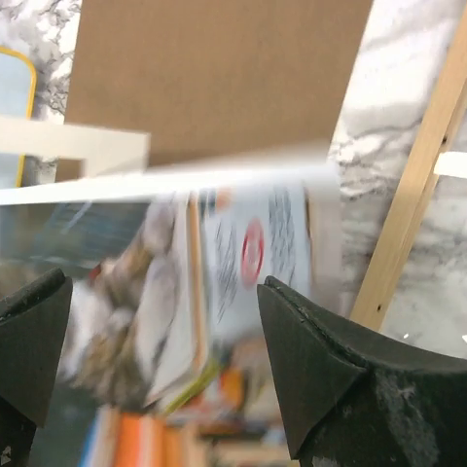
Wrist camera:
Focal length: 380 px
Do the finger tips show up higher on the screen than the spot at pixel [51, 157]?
No.
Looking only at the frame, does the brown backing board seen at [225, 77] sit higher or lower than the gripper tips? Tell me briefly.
In the frame, the brown backing board seen at [225, 77] appears higher than the gripper tips.
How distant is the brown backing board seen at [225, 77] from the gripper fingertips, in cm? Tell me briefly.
Distance is 25.3 centimetres.
